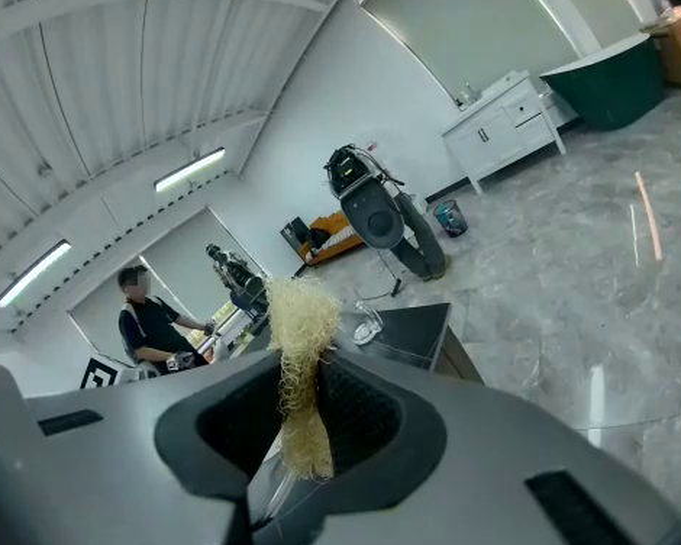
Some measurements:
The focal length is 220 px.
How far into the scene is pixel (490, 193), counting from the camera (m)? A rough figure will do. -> Approximately 2.0m.
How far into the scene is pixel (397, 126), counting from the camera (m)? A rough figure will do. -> Approximately 2.4m.
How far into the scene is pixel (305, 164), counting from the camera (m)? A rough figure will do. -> Approximately 3.5m.
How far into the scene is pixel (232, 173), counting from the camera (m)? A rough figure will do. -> Approximately 4.3m.
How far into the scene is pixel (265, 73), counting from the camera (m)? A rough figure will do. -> Approximately 2.2m.
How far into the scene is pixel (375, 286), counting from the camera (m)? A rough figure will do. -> Approximately 2.3m.
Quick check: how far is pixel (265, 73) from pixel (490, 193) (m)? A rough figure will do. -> Approximately 3.2m.
